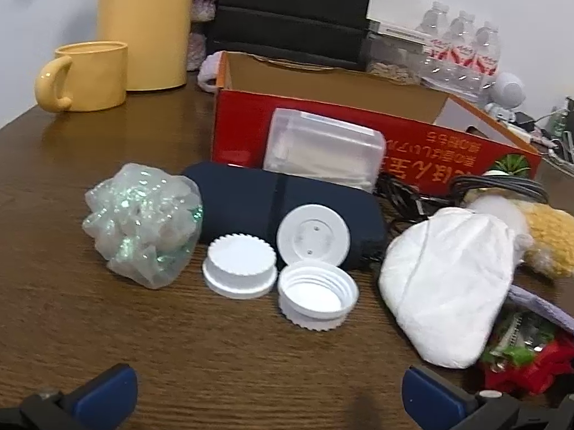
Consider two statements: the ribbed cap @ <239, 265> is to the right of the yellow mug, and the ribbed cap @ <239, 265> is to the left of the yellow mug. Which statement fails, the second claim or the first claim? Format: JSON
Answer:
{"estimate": "the second claim"}
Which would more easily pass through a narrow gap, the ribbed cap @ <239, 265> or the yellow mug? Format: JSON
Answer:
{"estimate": "the ribbed cap"}
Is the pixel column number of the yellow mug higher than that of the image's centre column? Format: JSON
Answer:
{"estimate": "no"}
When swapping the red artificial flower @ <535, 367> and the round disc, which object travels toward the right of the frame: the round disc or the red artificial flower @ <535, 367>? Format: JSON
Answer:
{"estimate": "the round disc"}
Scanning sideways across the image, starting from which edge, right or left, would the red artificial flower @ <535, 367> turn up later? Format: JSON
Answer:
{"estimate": "left"}
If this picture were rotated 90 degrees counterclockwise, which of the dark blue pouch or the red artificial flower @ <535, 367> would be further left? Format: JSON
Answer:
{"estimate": "the dark blue pouch"}
